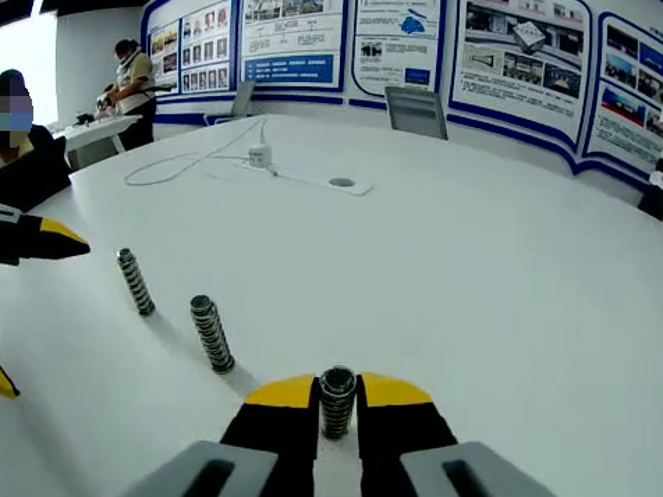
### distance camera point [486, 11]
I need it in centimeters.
Estimated at 124.8 centimeters.

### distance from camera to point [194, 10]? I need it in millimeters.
Estimated at 2324 millimeters.

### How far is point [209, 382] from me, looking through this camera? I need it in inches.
It's about 6.4 inches away.

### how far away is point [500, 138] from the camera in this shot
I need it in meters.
About 1.680 meters.

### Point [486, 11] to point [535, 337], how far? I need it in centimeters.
Around 212.2 centimeters, point to point.

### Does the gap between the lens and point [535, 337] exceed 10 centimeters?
yes

